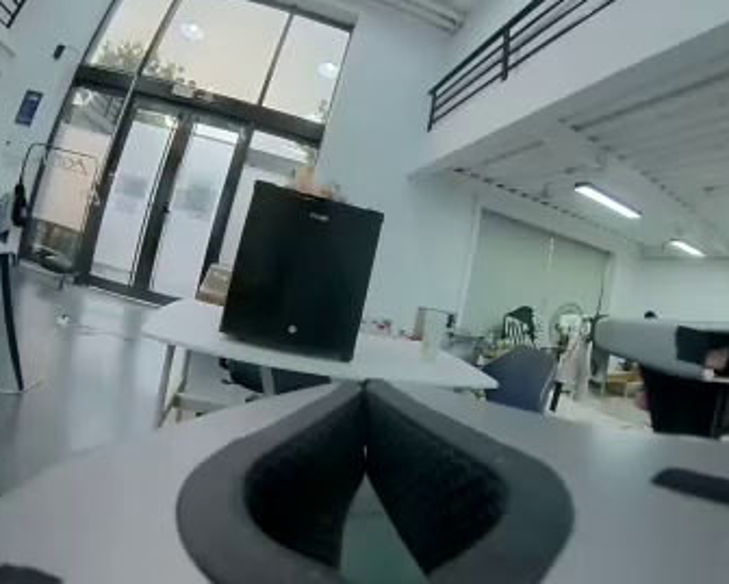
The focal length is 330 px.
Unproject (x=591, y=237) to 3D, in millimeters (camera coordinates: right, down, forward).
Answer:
(4076, -832, 5147)

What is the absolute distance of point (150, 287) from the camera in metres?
3.734

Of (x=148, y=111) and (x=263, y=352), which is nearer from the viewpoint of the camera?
(x=263, y=352)

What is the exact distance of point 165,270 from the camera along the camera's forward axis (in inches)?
148.31

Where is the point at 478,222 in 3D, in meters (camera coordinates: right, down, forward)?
(1.659, -0.973, 4.517)

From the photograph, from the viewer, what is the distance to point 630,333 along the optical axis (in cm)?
15.8

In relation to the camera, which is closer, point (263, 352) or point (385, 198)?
point (263, 352)

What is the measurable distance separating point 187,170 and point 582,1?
14.852 feet

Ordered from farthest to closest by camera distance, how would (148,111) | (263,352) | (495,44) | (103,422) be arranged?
(148,111) > (495,44) > (103,422) > (263,352)

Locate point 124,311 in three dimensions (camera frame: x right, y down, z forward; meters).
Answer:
(-2.667, 0.314, 3.237)

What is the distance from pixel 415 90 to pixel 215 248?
3.481 meters

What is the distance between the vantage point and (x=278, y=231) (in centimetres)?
95.0

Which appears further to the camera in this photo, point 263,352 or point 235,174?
point 235,174

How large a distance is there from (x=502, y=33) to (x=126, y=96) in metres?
4.619

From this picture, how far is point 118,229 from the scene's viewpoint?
3486mm

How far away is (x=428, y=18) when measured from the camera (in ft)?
12.090

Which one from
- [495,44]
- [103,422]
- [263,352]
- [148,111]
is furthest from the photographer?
[148,111]

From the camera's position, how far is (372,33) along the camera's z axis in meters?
3.715

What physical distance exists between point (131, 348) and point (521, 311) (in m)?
4.927

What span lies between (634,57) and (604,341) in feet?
7.617

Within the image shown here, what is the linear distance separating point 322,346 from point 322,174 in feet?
10.847

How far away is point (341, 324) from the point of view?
104.2 centimetres

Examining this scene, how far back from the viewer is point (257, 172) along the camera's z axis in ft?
12.805
